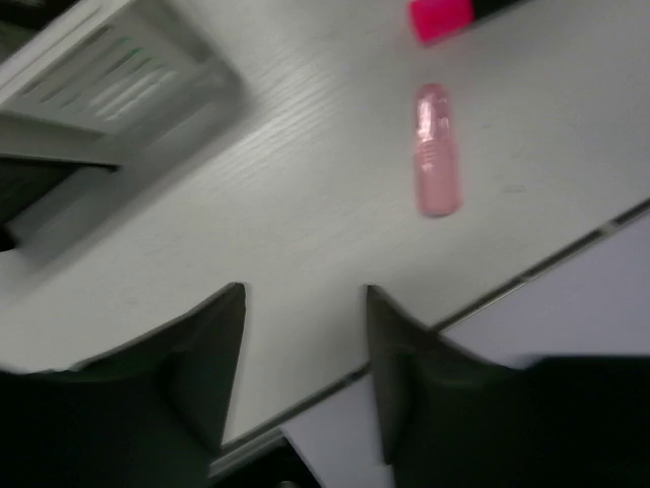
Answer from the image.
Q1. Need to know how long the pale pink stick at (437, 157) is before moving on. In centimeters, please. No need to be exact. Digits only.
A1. 9

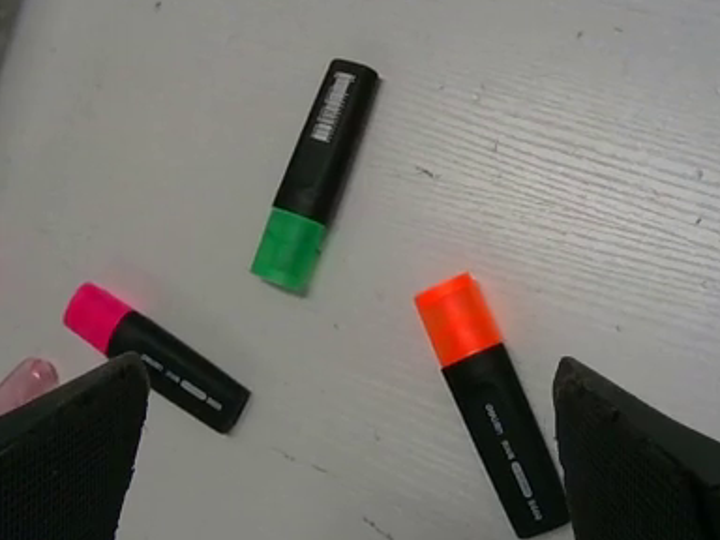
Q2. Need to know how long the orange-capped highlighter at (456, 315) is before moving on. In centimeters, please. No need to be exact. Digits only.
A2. 10

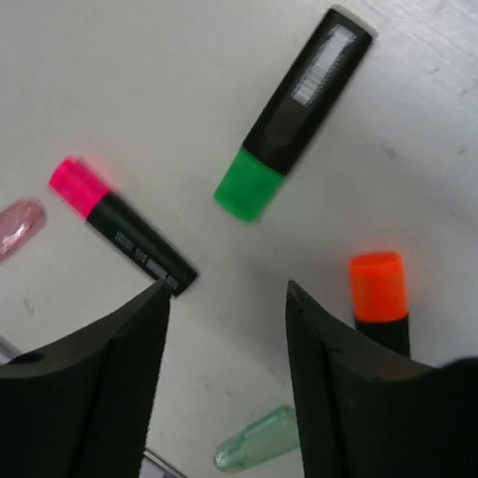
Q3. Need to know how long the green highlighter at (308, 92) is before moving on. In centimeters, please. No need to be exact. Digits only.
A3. 10

